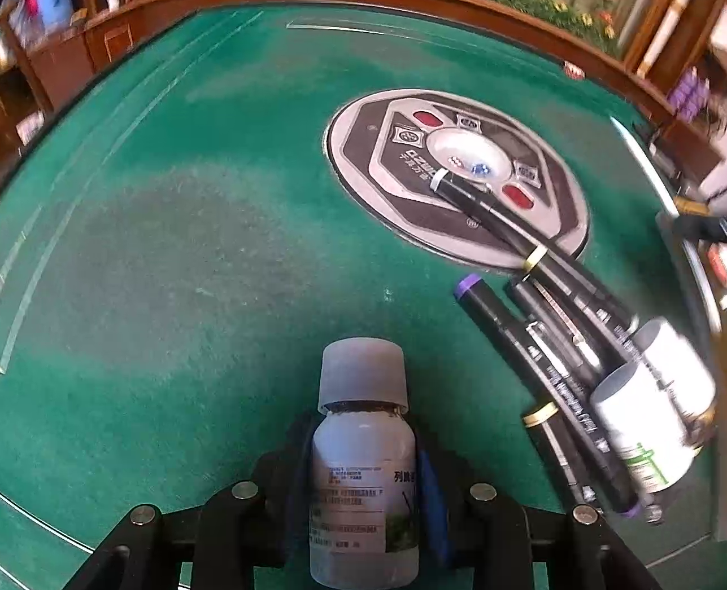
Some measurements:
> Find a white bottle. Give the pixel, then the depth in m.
column 364, row 485, 0.080m
